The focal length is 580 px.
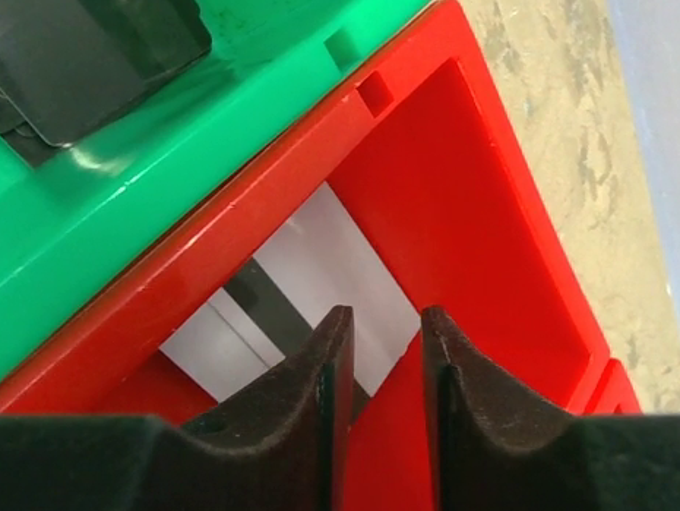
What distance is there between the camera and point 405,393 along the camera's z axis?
0.20m

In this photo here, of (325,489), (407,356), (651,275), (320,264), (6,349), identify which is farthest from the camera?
(651,275)

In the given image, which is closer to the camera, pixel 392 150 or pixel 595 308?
pixel 392 150

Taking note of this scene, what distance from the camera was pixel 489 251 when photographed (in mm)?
162

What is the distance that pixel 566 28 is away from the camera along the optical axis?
295mm

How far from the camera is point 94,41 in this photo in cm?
14.6

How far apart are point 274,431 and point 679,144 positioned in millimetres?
363

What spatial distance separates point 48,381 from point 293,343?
0.351ft

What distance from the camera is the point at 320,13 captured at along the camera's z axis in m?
0.11

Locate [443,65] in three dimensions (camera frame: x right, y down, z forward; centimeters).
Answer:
(2.3, -4.2, 12.5)

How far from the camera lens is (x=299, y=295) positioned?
18.0 centimetres

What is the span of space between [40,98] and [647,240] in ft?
1.15

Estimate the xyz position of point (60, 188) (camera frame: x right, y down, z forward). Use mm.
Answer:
(-49, -12, 105)

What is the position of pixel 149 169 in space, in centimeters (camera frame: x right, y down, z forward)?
(-2.7, -1.2, 8.4)

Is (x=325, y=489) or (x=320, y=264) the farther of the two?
(x=320, y=264)

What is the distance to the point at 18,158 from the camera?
0.457ft

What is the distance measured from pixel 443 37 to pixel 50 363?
94 millimetres

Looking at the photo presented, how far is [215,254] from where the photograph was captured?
9.0 cm

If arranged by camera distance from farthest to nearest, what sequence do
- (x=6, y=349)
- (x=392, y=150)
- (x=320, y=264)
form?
(x=320, y=264) > (x=392, y=150) > (x=6, y=349)

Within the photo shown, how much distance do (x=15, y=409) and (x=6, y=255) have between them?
21 mm

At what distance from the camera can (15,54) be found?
136 millimetres

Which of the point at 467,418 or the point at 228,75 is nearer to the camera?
the point at 467,418

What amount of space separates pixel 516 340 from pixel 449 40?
0.10 meters
